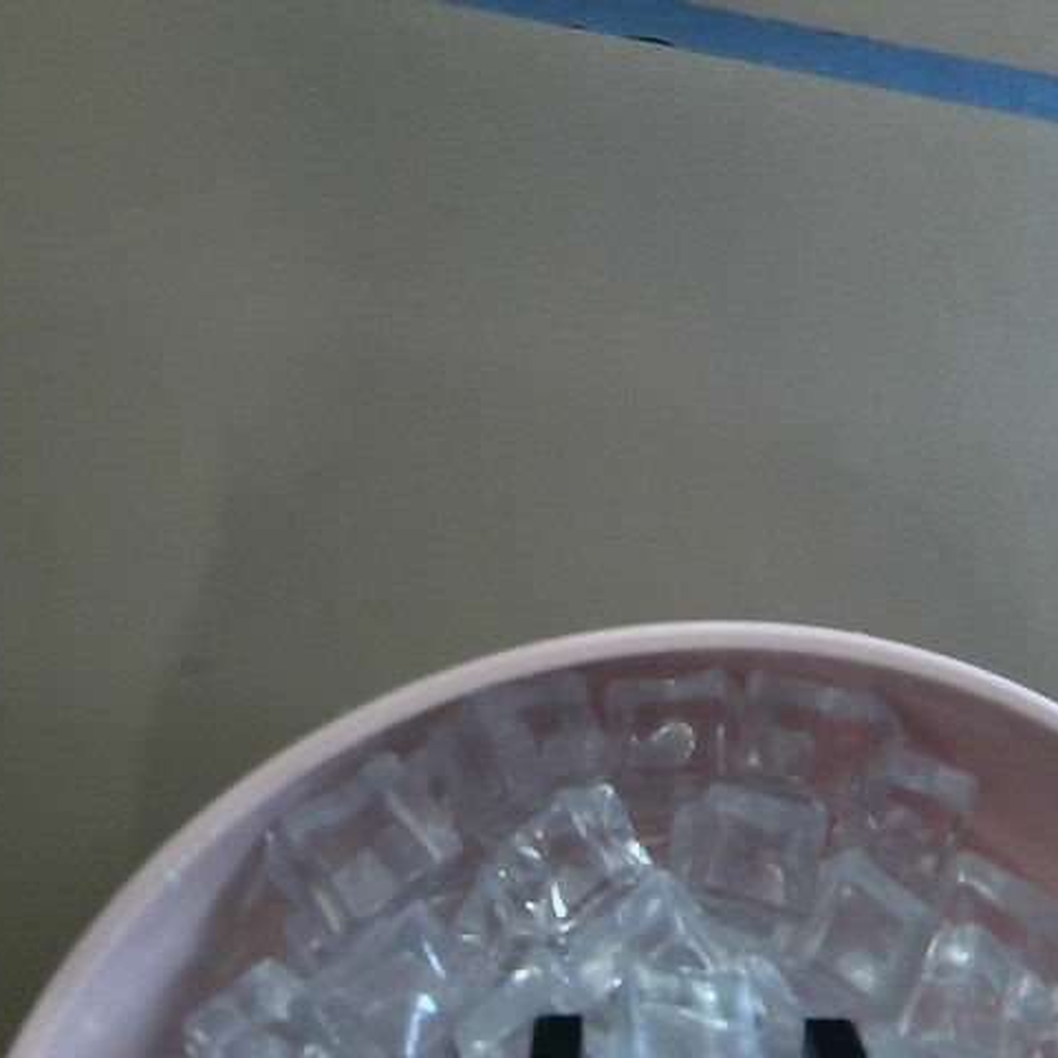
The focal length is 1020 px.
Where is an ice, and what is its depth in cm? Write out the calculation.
Position in the image: (851, 957)
Edge pixels: (810, 915), (910, 980)
Apparent size = √((910 − 810)² + (980 − 915)²) = 119 px
Real size ≈ 2.1 cm
Depth = focal length × real size ÷ apparent size = 1020 × 2.1 ÷ 119 = 18.0 cm
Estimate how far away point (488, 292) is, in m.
0.22
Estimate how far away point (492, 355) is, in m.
0.23
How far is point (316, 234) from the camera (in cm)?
22.1
